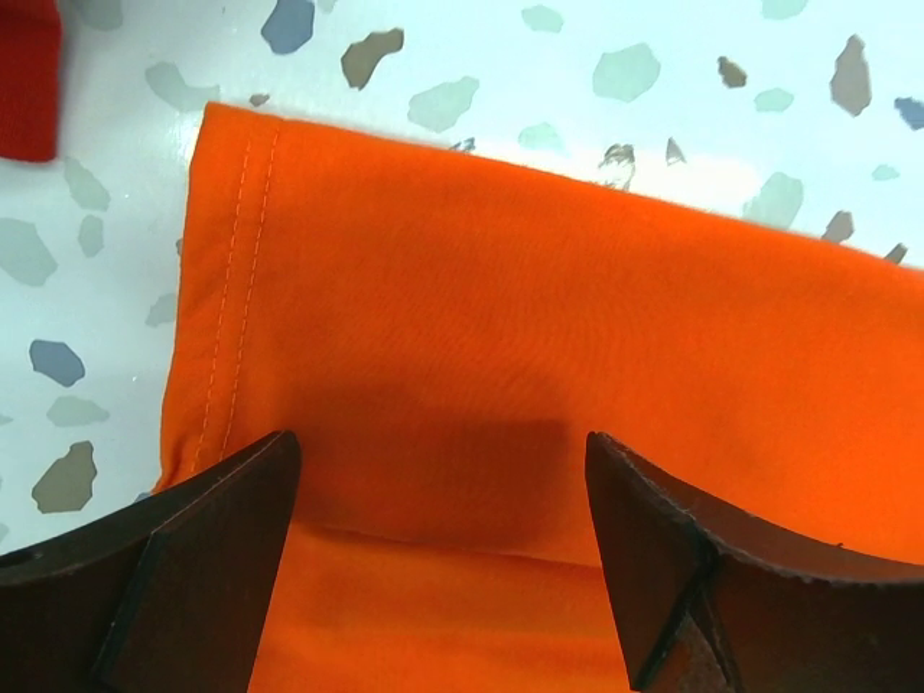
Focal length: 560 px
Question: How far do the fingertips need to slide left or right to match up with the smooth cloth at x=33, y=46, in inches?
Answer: 3.7 in left

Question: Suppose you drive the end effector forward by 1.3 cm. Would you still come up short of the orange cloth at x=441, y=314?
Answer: yes

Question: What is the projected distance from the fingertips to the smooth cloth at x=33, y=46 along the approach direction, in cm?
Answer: approximately 5.9 cm

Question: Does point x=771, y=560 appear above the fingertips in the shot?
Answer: no

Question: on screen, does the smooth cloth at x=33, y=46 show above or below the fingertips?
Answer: above

